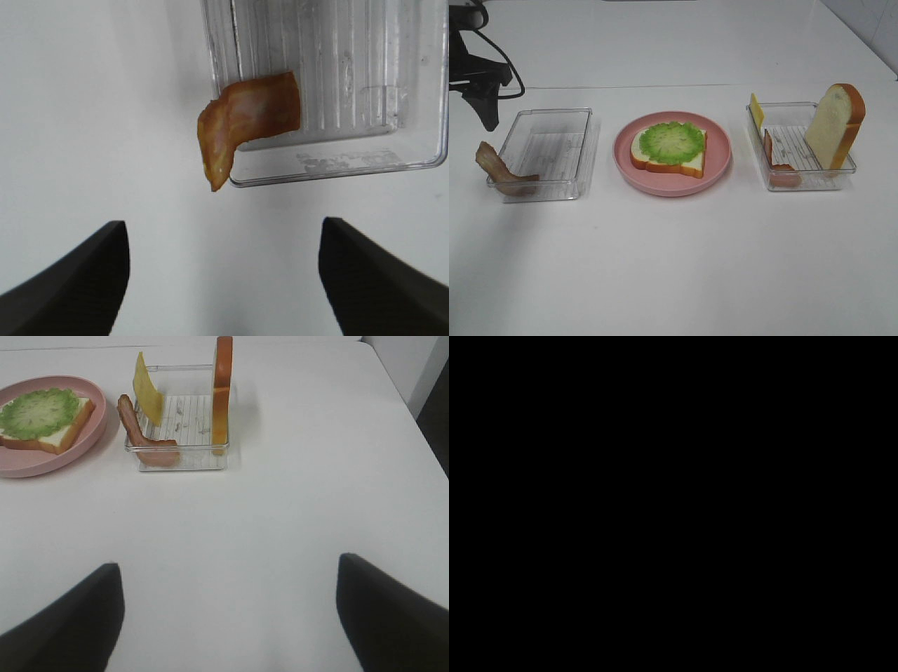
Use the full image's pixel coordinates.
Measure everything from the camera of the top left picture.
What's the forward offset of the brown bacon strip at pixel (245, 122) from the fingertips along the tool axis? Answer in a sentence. Counting only the direction the gripper points, the brown bacon strip at pixel (245, 122) is ahead of the jaw tips by 135 mm.
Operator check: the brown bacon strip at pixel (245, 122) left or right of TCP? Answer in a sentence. With respect to the fingers, the brown bacon strip at pixel (245, 122) is located on the right.
